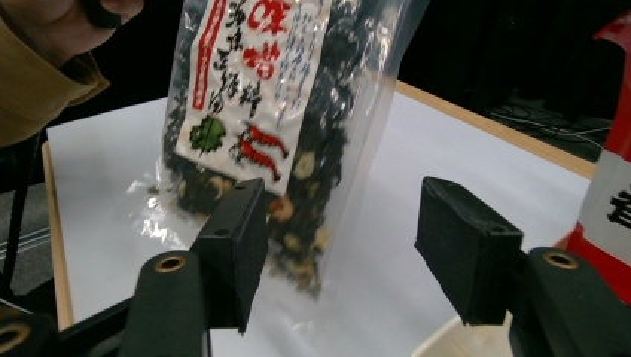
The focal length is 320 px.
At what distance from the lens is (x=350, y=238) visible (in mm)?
309

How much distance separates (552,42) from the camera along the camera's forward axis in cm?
169.0

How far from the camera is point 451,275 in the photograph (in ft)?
0.272

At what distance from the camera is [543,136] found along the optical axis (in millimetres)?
1629

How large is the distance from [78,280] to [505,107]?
6.916ft

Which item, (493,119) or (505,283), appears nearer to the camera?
(505,283)

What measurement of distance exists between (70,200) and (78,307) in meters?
0.150

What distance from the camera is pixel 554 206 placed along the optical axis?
33.8 cm

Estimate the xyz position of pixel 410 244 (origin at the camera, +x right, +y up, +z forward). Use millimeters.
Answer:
(89, -62, 302)

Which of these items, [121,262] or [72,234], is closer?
[121,262]

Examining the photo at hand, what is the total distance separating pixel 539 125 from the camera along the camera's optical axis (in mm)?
1706

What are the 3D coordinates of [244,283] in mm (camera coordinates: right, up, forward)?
(-17, -25, 76)

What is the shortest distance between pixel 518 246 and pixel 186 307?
0.068 meters

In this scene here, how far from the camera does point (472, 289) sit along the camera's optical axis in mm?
74

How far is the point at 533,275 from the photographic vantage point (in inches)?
2.51

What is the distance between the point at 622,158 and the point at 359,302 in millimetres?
199

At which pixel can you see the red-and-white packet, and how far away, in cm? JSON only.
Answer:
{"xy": [613, 164], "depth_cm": 20.4}

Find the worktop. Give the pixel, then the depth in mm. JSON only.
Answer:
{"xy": [417, 149], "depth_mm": 422}

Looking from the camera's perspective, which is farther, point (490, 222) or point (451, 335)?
point (451, 335)
